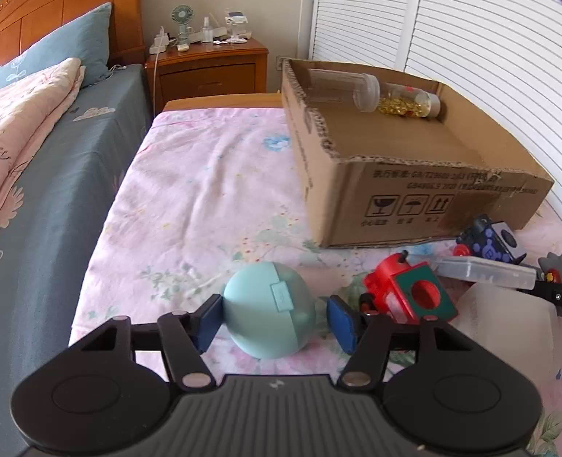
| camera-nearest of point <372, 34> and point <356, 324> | Point <356, 324>. |
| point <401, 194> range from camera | 15.4cm. |
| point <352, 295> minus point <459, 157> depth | -10.4cm. |
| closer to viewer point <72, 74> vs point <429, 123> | Point <429, 123>. |
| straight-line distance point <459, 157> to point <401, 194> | 19.7cm. |
